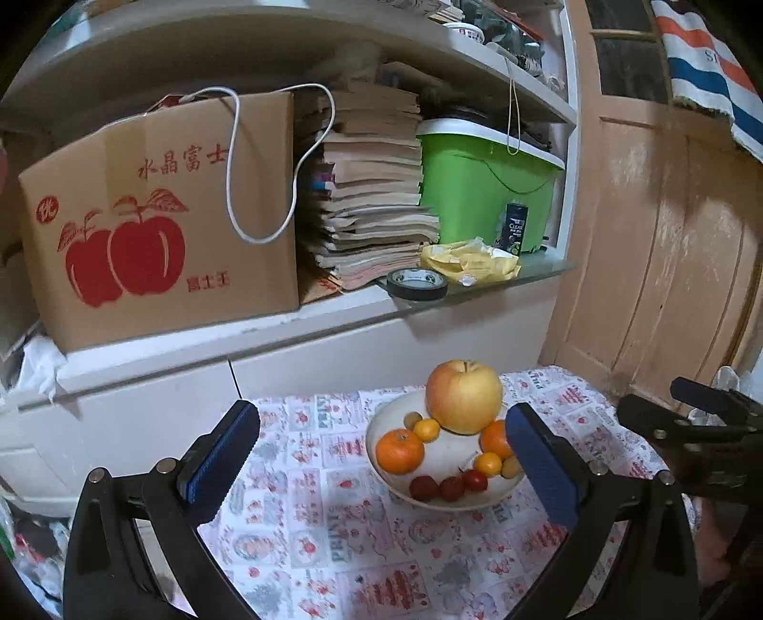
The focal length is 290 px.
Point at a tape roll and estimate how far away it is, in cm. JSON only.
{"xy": [417, 284], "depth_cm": 43.4}
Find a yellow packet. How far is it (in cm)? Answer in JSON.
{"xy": [470, 260], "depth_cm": 42.5}
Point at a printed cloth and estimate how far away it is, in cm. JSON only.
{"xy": [310, 525], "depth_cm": 22.2}
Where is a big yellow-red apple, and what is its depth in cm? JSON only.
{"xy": [464, 396], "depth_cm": 30.1}
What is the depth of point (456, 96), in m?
0.442
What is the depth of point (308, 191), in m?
0.454
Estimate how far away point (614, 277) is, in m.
0.711
